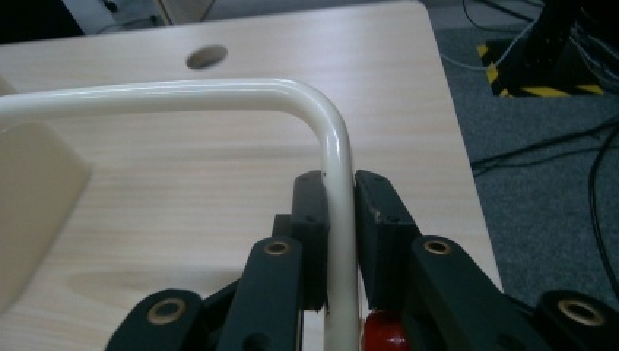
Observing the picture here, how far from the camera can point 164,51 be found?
1.279 ft

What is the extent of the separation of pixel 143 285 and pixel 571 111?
4.474ft

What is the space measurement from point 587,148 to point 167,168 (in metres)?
1.23

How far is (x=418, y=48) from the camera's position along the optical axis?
31.6 cm

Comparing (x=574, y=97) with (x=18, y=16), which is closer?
(x=574, y=97)

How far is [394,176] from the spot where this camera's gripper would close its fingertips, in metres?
0.13

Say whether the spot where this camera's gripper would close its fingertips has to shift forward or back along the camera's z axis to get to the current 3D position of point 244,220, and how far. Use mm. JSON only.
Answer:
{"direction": "forward", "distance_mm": 112}

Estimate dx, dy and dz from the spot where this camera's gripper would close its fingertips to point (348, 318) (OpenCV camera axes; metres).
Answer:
(0.001, 0.030, -0.032)

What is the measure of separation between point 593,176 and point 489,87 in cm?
46.4

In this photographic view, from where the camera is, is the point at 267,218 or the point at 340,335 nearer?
the point at 340,335

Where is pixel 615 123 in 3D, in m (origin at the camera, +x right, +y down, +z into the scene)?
(0.999, -0.170, 1.030)

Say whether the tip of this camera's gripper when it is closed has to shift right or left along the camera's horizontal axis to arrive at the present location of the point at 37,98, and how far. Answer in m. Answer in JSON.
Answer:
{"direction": "left", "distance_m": 0.110}

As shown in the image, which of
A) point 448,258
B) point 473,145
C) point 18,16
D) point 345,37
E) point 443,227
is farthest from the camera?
point 18,16

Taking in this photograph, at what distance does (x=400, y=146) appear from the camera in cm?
24.3

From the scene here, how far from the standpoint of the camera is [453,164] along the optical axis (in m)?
0.23

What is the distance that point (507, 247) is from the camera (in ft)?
2.77

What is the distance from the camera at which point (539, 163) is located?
3.213 ft

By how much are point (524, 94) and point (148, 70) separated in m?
1.27

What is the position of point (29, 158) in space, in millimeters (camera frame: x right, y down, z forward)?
(-195, -12, 220)

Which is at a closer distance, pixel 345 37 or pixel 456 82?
pixel 345 37

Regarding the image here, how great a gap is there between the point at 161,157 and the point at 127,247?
0.276 ft

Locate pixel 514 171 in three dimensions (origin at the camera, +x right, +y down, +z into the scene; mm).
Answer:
(635, -12, 974)

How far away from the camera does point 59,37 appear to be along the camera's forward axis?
4.242 feet

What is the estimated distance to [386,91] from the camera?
284 millimetres

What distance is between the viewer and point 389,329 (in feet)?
0.24

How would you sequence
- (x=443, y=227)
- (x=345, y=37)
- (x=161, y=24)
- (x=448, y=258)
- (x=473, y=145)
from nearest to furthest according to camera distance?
(x=448, y=258) < (x=443, y=227) < (x=345, y=37) < (x=473, y=145) < (x=161, y=24)

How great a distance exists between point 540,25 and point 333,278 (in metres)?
1.44
